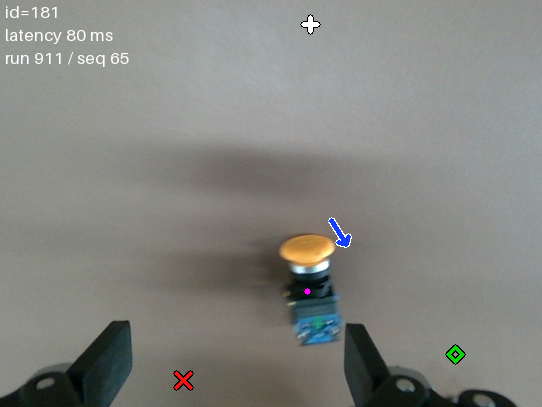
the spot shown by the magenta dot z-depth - 281 millimeters.
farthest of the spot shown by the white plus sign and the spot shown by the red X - The spot shown by the red X.
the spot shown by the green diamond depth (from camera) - 320 millimeters.
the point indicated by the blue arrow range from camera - 295 millimeters.
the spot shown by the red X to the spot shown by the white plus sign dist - 308 millimeters.
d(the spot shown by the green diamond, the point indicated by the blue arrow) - 143 millimeters.
